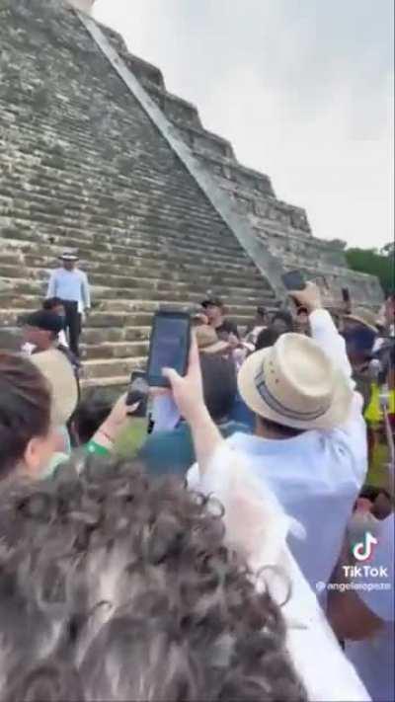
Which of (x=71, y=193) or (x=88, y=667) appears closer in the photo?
(x=88, y=667)

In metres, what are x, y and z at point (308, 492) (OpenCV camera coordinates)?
(0.22, 0.28, 1.92)

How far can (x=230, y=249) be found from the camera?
13812 mm

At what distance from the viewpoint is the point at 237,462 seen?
4.90 ft

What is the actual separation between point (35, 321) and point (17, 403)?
13.9 ft

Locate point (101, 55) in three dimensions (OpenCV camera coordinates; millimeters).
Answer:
(-1599, -4903, 16078)

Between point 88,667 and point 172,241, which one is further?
point 172,241

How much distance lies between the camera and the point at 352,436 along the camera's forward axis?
2.05 metres

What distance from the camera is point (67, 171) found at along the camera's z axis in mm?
11531

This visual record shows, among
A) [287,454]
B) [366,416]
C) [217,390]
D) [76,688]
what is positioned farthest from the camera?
[366,416]

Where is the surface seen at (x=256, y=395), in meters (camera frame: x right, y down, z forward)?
(0.12, 0.09, 2.02)

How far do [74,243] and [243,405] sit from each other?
7498mm

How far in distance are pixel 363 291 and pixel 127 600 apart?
60.1 feet

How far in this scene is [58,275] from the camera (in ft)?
27.9

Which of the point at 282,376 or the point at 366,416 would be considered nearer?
the point at 282,376

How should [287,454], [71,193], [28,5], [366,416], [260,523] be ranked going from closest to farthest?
1. [260,523]
2. [287,454]
3. [366,416]
4. [71,193]
5. [28,5]

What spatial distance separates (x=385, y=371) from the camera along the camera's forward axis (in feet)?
15.9

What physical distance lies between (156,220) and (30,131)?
78.3 inches

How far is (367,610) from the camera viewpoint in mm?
2020

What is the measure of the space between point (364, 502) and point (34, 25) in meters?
13.6

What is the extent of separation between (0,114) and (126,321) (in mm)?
3565

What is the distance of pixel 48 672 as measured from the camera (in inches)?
22.5

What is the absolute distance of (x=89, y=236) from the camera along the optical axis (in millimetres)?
10430
